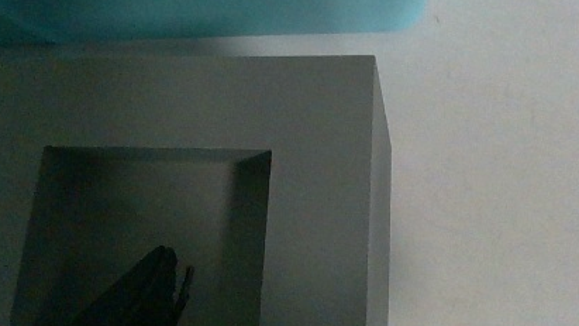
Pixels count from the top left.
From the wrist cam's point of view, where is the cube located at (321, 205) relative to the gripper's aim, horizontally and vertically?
Left: 10 millimeters and up: 2 millimeters
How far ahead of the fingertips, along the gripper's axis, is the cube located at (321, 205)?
11 millimeters
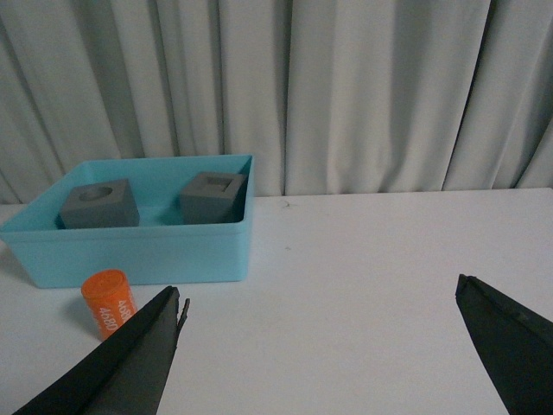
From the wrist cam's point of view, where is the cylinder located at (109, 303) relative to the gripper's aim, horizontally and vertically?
Left: 185 millimeters and down: 194 millimeters
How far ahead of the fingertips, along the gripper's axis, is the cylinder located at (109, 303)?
187 millimeters
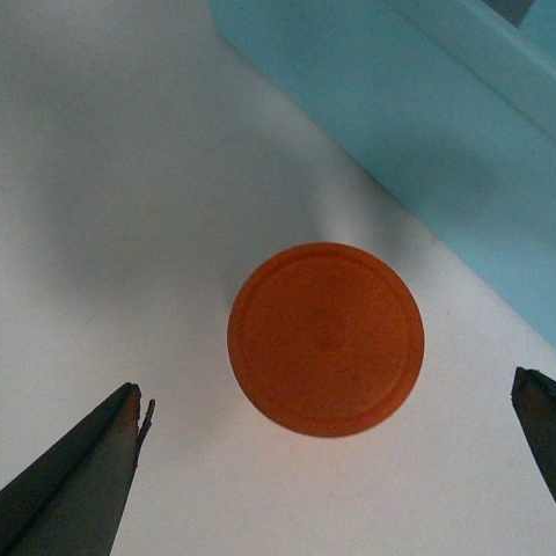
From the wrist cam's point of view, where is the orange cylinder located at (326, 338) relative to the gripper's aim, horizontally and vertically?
Right: 5 millimeters and up: 5 millimeters
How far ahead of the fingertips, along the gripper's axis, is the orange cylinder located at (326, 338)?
11 millimeters
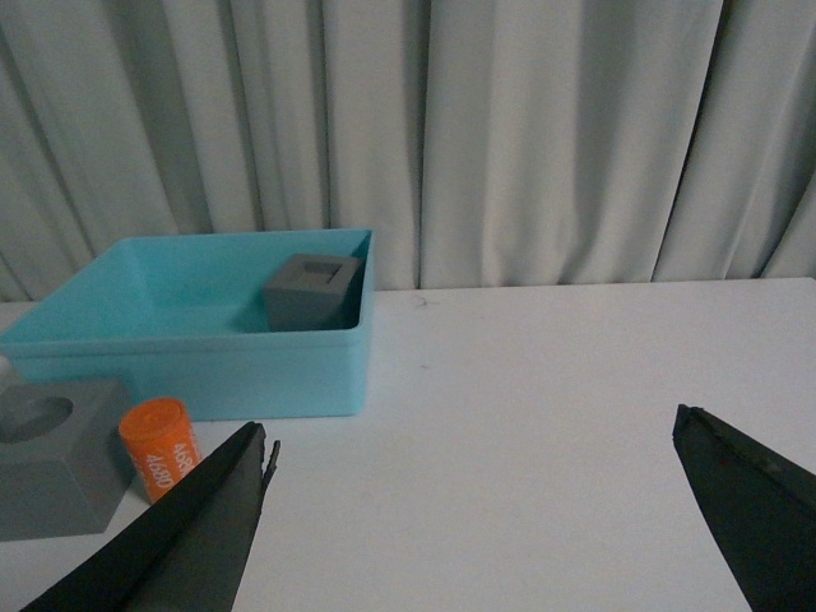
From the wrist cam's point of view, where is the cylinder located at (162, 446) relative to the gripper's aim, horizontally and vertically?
Left: 184 millimeters and down: 194 millimeters
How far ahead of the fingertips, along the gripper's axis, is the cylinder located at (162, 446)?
187 millimeters
